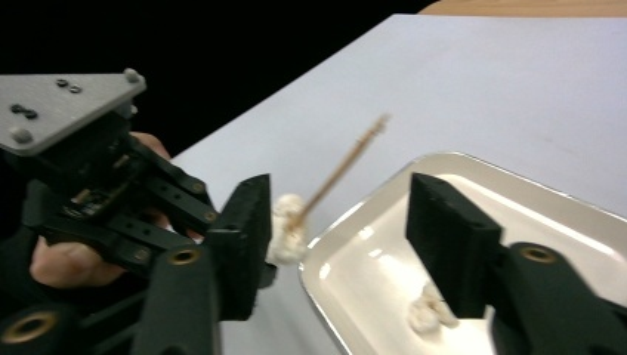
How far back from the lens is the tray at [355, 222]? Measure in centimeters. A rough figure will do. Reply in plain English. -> 24 cm.
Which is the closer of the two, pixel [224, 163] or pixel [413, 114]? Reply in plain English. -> That would be pixel [413, 114].
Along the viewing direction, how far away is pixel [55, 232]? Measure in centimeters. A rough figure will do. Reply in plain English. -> Around 17 cm.
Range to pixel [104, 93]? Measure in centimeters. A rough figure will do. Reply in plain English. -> Somewhere near 15 cm.
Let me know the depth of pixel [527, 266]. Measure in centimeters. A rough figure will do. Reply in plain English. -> Somewhere near 6 cm.
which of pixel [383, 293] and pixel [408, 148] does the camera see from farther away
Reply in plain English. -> Pixel [408, 148] lies farther out.
